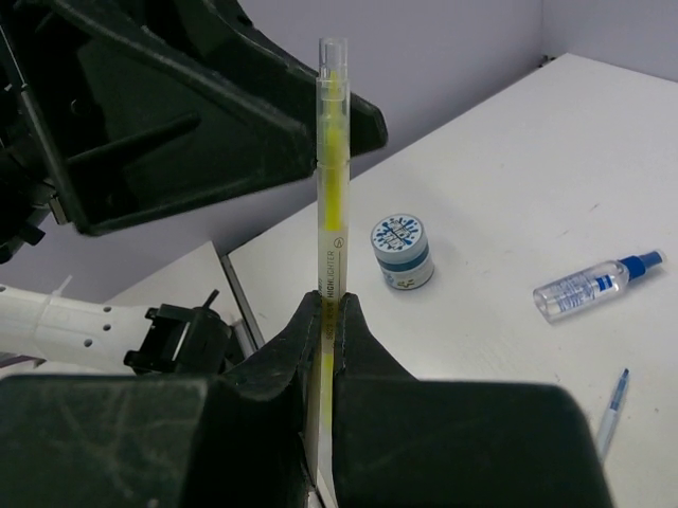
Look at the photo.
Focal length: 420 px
From the viewpoint of this photo, the surface at x=356, y=221 is 62 centimetres away.
Relative to the camera, the surface at x=249, y=48 sits at a depth of 14 centimetres.
In camera coordinates, the surface at x=152, y=288 has a depth of 66 centimetres.
The camera depth at the surface at x=232, y=389 is 4 centimetres.
The real-world distance between the surface at x=356, y=221 and the surface at x=152, y=288 is approximately 34 centimetres.
Between the surface at x=140, y=90 and the surface at x=607, y=435, the greater distance from the camera belongs to the surface at x=607, y=435.
Looking through the camera, the surface at x=578, y=103 is about 64 centimetres away.
